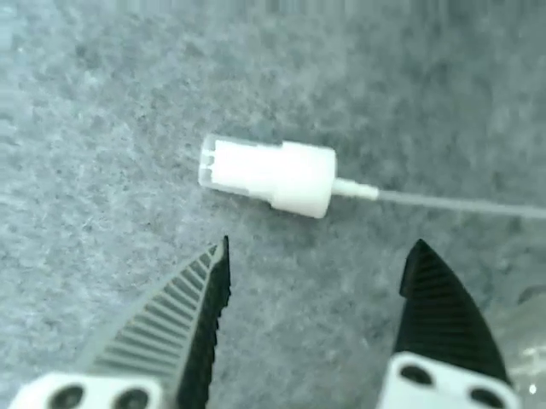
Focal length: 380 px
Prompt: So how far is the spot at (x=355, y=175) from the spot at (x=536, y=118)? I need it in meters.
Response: 0.060 m

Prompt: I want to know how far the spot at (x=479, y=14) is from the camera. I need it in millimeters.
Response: 113 mm

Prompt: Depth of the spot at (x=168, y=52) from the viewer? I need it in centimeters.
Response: 11.8 cm

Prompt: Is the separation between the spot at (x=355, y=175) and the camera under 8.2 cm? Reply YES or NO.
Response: NO

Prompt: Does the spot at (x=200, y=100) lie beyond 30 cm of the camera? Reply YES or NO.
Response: NO

